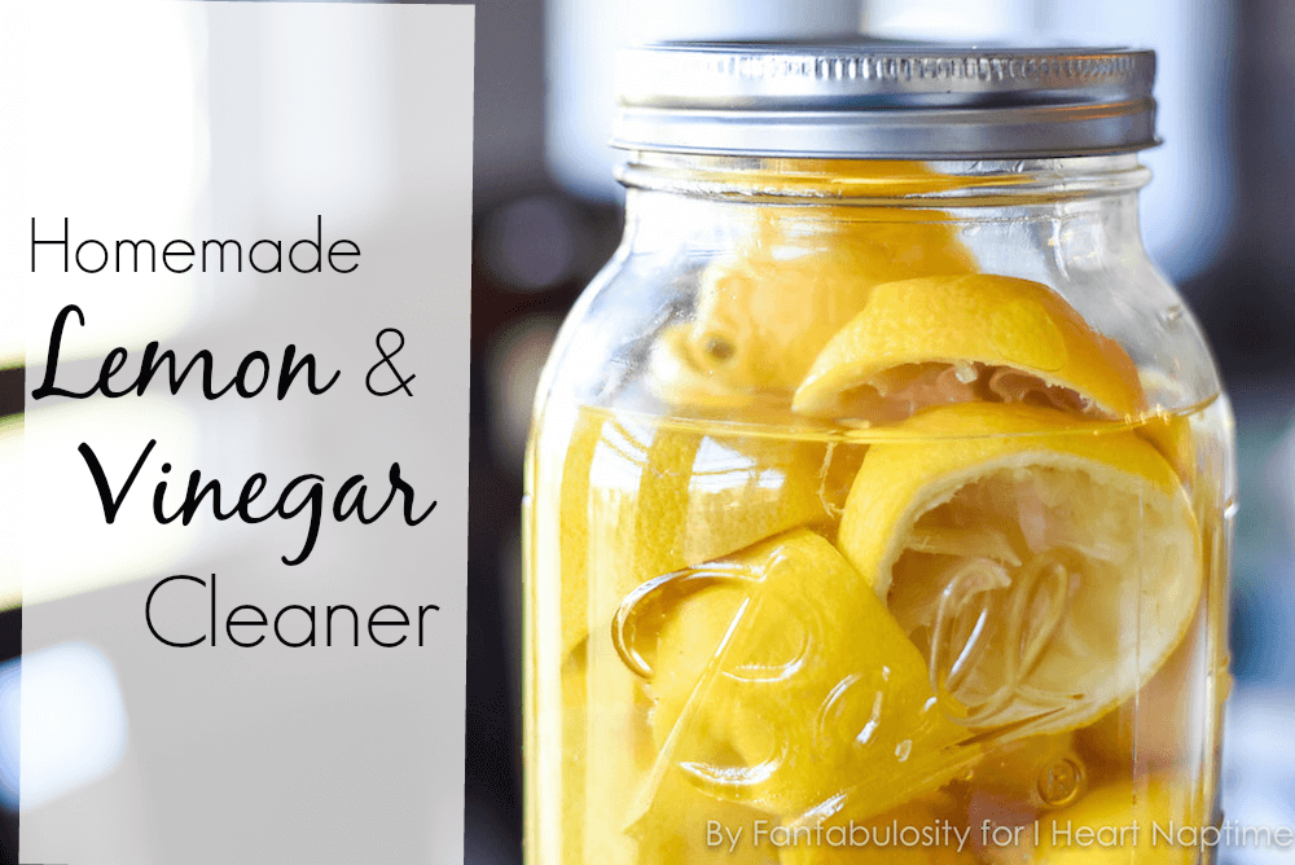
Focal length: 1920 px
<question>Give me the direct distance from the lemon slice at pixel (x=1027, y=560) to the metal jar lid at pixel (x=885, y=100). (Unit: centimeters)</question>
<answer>6.7</answer>
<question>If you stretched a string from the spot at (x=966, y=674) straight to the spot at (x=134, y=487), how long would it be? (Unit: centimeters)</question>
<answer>16.0</answer>
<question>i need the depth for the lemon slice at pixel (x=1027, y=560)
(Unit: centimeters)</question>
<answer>27.0</answer>
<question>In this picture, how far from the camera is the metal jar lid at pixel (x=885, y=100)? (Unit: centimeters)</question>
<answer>26.4</answer>
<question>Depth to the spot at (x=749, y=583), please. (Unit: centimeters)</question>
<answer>27.2</answer>
